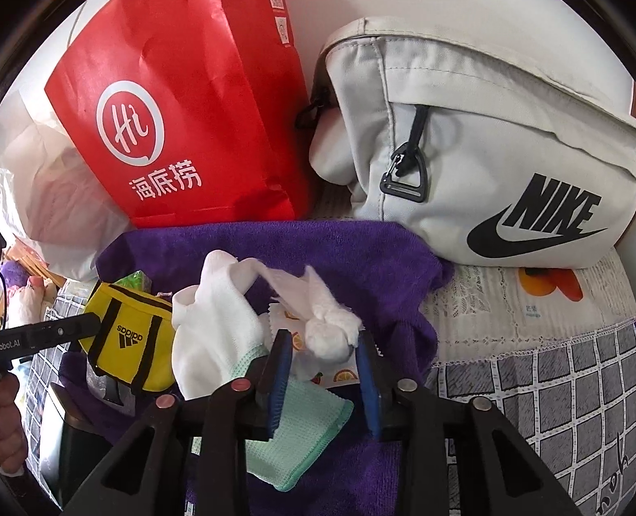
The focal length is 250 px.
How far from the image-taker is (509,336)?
0.455 ft

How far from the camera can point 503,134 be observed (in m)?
0.105

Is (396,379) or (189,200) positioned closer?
(396,379)

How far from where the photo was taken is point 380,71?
11.9 cm

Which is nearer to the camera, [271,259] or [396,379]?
[396,379]

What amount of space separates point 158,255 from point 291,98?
20.9 cm

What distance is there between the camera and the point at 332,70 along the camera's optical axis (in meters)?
0.128

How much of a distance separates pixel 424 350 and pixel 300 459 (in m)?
0.088

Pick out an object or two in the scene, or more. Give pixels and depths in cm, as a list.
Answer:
- red bag (187,118): 13.9 cm
- grey bag (482,138): 11.2 cm
- purple towel (360,257): 17.8 cm
- white glove (331,326): 11.2 cm

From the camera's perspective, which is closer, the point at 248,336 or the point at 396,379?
the point at 396,379

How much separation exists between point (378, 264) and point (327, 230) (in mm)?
45

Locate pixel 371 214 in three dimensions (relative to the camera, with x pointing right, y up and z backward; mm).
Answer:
(39, 33, -181)

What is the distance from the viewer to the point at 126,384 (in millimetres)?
129

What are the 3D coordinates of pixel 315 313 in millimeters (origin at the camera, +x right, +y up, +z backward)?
(-1, -27, -121)

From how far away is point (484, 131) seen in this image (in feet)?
0.359

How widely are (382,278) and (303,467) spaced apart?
0.123 metres

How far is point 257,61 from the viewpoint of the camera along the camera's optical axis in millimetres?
126

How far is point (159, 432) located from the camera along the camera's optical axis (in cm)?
4.8
